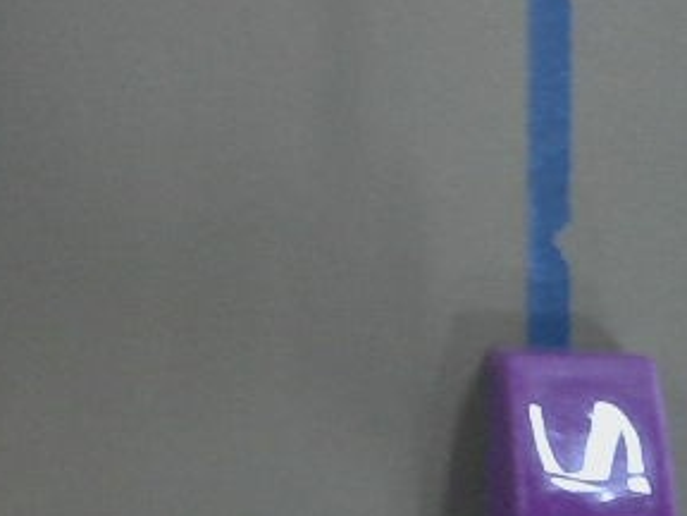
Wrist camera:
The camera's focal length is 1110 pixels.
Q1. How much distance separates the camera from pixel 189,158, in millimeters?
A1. 240

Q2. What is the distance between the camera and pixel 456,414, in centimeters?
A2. 24.2

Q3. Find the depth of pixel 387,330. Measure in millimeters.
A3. 241

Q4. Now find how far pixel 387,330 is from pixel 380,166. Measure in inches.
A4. 1.4

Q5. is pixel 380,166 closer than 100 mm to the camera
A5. No

